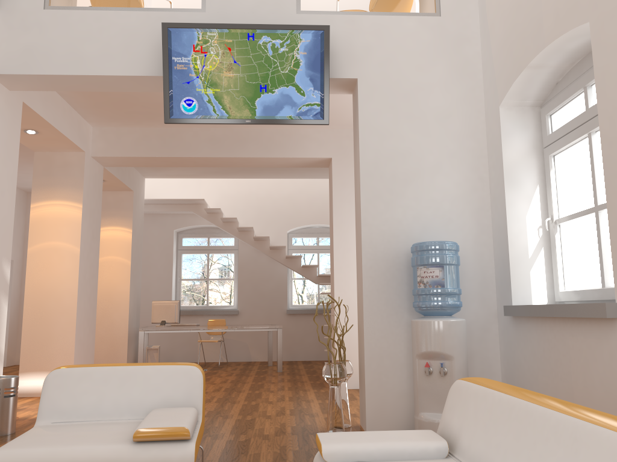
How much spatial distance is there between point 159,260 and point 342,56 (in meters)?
7.16

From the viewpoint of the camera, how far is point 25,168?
895cm

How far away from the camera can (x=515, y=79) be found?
13.4ft

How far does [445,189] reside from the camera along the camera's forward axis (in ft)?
15.0

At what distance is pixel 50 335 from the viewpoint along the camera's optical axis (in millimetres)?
6408

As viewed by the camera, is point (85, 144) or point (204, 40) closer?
point (204, 40)

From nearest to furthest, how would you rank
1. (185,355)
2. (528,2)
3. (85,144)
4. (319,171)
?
(528,2)
(85,144)
(319,171)
(185,355)

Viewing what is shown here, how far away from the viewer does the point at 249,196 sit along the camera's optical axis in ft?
36.1

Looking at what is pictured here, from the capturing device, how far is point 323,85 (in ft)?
14.8

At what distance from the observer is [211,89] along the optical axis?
448 centimetres

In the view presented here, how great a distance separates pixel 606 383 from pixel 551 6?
2407 mm

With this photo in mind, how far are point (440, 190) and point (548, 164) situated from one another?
0.86 metres

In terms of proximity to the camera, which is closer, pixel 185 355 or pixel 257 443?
pixel 257 443

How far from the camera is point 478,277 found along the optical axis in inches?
176

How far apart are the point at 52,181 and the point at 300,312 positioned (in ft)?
17.9

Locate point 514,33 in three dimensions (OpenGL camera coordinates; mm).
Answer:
(1582, 1513, -4097)

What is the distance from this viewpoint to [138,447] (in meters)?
2.52

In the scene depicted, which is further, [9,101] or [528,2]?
[9,101]

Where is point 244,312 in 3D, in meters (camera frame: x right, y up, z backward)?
(-1.28, -1.63, -10.64)

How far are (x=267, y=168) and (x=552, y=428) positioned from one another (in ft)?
25.6

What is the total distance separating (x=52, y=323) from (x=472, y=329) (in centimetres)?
488

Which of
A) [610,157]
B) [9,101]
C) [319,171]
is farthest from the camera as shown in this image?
[319,171]

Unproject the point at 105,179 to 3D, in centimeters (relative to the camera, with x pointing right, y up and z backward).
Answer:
(-311, 79, -816)
